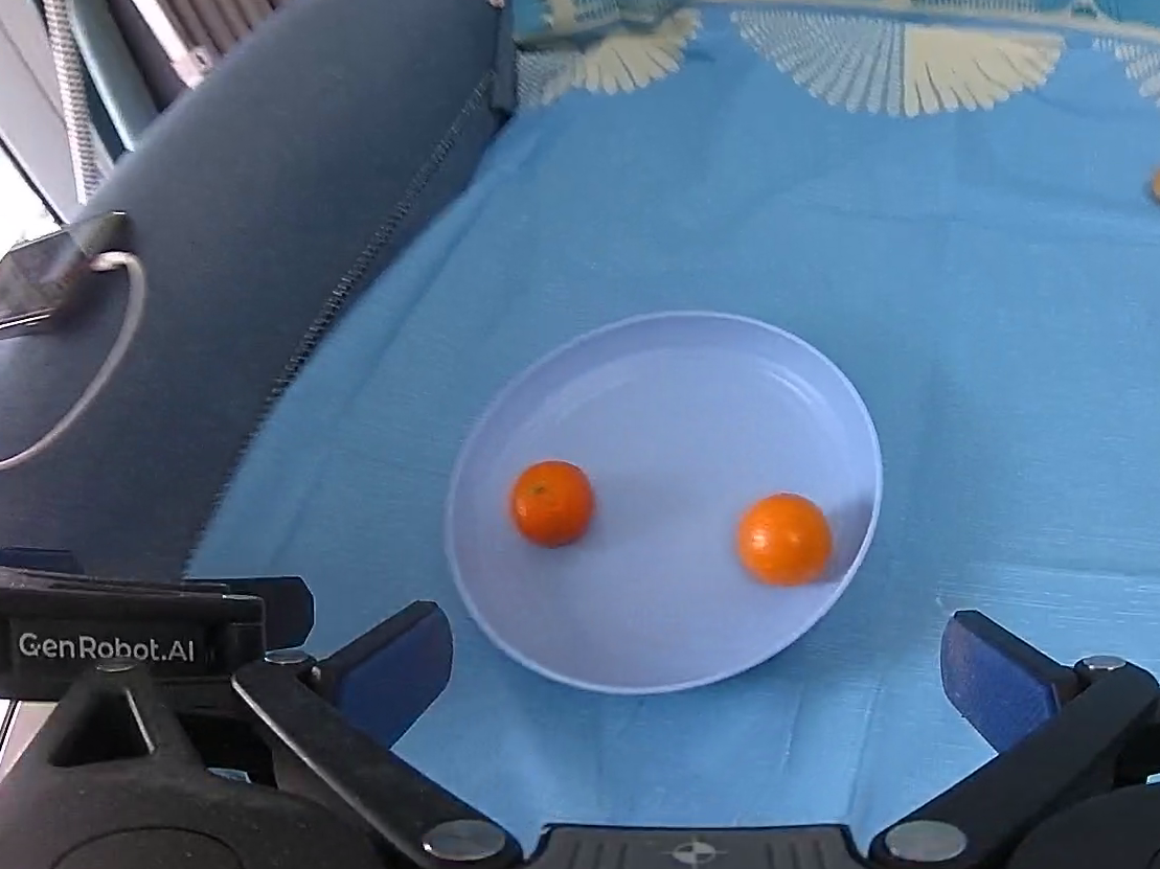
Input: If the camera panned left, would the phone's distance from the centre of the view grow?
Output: No
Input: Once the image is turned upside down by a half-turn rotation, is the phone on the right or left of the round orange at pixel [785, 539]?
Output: Right
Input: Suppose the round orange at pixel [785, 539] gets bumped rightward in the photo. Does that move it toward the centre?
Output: No
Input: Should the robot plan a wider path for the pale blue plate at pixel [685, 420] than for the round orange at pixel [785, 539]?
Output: Yes
